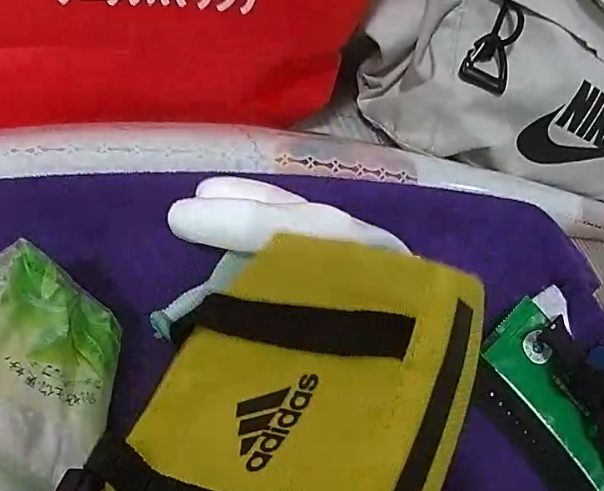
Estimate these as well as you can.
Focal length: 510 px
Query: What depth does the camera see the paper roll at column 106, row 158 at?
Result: about 0.200 m
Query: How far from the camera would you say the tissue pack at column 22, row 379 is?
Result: about 0.117 m
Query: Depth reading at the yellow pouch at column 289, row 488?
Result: about 0.083 m
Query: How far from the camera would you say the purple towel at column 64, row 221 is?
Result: about 0.181 m
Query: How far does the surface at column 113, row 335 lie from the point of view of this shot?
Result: about 0.162 m
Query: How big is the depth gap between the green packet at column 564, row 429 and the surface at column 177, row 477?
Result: about 0.126 m
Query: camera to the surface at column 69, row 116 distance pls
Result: about 0.252 m
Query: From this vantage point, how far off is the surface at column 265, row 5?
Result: about 0.244 m
